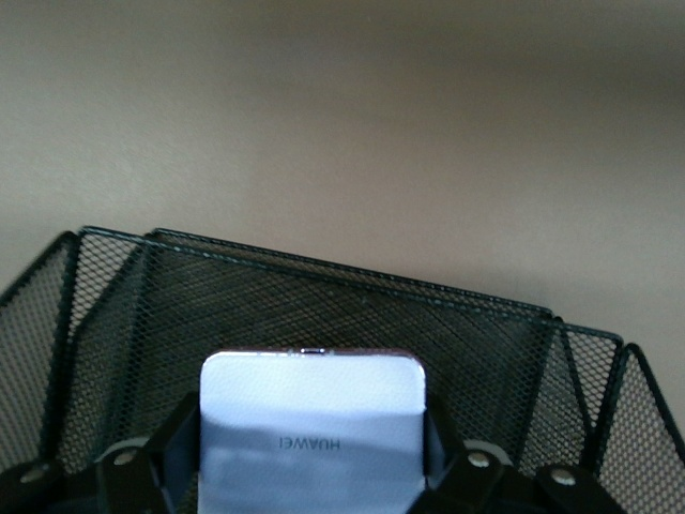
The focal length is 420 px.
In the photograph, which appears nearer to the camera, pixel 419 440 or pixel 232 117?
pixel 419 440

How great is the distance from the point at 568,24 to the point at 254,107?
19.2 centimetres

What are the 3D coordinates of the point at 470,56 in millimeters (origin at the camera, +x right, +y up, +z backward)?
(74, 119, -242)

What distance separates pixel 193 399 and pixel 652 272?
26.8 cm

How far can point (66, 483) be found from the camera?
0.104 m

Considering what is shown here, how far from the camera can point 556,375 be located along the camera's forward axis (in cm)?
23.5

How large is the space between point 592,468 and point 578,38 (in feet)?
0.771

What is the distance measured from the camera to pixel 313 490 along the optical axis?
0.428ft

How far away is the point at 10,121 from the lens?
0.764ft

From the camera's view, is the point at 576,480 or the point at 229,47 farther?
the point at 229,47

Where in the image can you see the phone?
(311, 423)

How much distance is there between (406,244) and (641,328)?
15.6 centimetres

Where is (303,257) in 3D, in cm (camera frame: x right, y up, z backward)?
(-2.4, 0.1, -23.9)

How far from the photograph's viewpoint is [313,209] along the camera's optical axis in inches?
9.53

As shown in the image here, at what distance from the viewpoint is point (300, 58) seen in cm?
23.8

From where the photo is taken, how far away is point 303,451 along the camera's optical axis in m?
0.132

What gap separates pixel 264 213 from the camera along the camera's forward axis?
24.1 cm

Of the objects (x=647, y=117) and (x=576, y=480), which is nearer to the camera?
(x=576, y=480)
